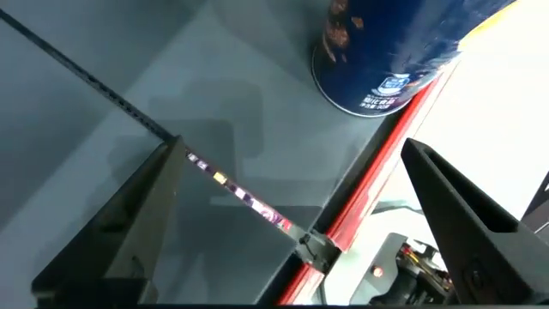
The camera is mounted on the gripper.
the surface at (238, 214) distance from the surface at (345, 95):
91 millimetres
measured depth of the surface at (295, 108):
176 millimetres
depth of the surface at (345, 95):
161 millimetres
the surface at (191, 205) camera depth:
164 millimetres
depth reading for the surface at (61, 58):
185 millimetres
the surface at (100, 105) distance from the surface at (191, 205):
87 millimetres
lens-to-surface at (116, 70) distance:
183 millimetres
the surface at (295, 108) to the surface at (116, 70) straight line:
118 millimetres
